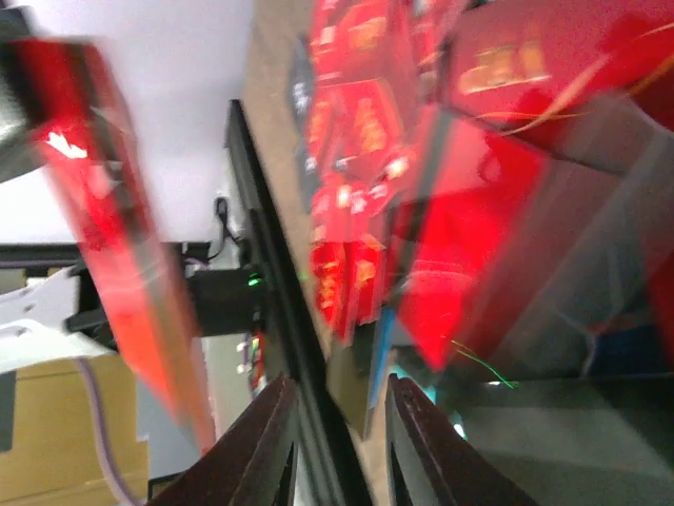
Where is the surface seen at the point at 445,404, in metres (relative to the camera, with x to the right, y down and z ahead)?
(0.040, 0.054, 0.146)

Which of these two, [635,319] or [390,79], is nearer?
[635,319]

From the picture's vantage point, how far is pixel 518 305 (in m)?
0.115

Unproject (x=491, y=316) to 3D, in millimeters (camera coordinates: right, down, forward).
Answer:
(47, 19, 124)

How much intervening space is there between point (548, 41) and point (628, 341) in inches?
3.00

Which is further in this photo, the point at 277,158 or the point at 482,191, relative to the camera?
the point at 277,158

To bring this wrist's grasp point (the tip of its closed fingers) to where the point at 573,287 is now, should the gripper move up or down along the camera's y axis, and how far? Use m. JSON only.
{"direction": "up", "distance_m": 0.026}

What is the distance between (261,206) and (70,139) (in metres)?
0.341

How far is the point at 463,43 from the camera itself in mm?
132

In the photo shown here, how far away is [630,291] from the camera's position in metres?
0.088

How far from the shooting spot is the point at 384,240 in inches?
6.96

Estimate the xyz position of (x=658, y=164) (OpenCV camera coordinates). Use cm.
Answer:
(6.6, -1.8, 8.3)

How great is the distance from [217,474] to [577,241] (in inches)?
3.62

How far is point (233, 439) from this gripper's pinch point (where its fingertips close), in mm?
36

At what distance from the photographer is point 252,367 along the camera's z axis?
15.95 inches

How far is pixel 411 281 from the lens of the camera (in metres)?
0.161

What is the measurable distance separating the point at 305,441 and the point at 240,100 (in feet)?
1.430

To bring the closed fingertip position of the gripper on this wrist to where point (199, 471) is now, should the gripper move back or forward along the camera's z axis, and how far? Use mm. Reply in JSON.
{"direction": "back", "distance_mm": 39}

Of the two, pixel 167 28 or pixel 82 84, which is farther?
pixel 167 28

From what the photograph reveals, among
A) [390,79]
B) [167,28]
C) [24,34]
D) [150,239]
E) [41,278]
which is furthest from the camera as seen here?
[41,278]

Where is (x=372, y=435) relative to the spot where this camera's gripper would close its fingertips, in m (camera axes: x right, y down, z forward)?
(0.018, 0.063, 0.123)

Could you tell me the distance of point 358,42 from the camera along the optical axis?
0.191 m

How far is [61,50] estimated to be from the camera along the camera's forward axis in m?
0.076

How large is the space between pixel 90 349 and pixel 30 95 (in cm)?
30.3

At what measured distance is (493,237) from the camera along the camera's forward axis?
0.122 meters

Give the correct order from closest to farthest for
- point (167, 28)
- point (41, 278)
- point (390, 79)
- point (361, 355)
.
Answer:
point (390, 79)
point (361, 355)
point (167, 28)
point (41, 278)

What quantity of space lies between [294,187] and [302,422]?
0.179 m
